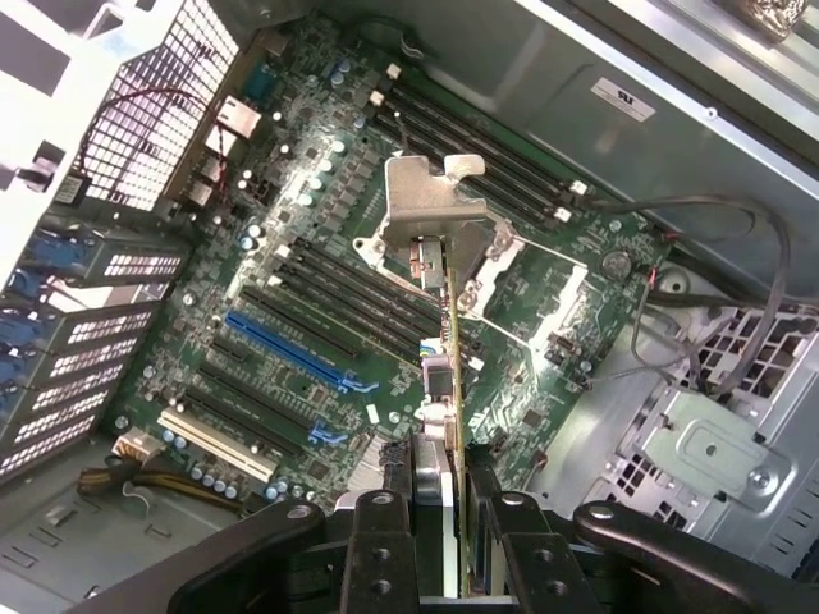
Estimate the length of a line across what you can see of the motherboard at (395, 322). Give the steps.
Real size ≈ 29.1 cm
Edges: (196, 213), (565, 415)
Apparent size = √((565 − 196)² + (415 − 213)²) = 421 px
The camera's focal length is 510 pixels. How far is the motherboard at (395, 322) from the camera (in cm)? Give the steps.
Depth = focal length × real size / apparent size = 510 × 29.1 / 421 = 35.3 cm
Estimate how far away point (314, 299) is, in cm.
34.4
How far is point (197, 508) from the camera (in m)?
0.339
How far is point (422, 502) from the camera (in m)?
0.128
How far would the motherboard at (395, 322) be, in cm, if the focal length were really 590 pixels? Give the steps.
Depth = focal length × real size / apparent size = 590 × 29.1 / 421 = 40.8 cm
